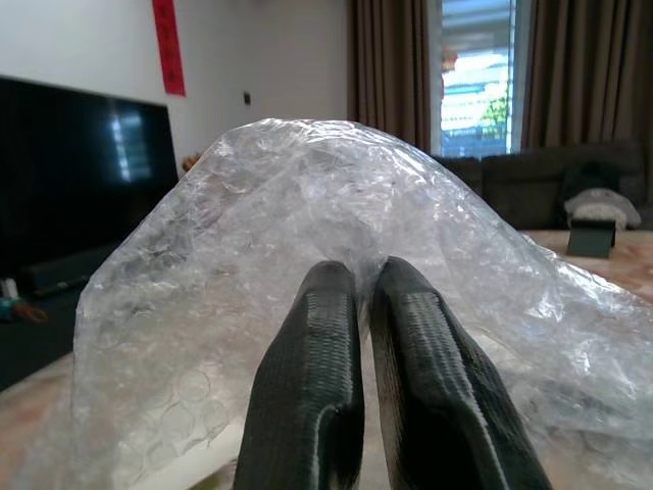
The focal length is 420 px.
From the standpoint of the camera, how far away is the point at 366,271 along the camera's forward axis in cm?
9.8

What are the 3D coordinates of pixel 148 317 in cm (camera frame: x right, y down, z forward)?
(-5.6, 2.3, 12.7)

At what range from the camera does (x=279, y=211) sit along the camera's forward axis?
0.382 feet

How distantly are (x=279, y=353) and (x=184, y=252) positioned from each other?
0.075 m

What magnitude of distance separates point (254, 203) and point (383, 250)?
0.042m

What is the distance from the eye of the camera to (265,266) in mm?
117

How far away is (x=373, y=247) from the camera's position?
0.102 metres

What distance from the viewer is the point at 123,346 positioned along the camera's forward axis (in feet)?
0.422

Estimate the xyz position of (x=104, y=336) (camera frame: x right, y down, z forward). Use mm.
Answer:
(-71, 29, 129)

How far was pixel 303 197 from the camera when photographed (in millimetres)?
114

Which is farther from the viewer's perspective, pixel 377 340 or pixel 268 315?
pixel 268 315

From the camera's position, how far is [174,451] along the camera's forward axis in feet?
0.420

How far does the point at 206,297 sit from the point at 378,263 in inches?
2.20

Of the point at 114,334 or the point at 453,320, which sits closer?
the point at 453,320

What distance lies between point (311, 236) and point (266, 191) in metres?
0.022

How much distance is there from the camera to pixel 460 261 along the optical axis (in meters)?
0.113

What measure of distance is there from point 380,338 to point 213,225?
0.068m

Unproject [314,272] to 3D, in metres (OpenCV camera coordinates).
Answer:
(-0.003, 0.006, 0.085)

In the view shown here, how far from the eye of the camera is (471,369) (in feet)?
0.199

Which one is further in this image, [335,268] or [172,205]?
[172,205]

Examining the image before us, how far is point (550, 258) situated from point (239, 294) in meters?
0.092
